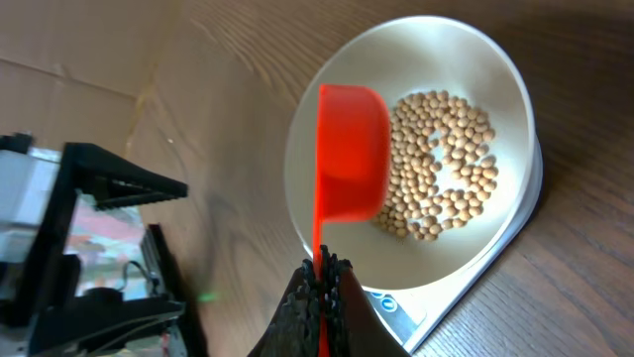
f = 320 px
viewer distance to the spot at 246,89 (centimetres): 50.4
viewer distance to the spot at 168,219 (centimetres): 64.3
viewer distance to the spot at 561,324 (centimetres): 20.4
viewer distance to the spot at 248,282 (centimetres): 43.8
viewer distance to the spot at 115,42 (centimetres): 76.5
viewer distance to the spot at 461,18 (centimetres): 27.7
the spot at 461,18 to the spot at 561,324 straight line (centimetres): 24.6
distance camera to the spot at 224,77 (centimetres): 56.2
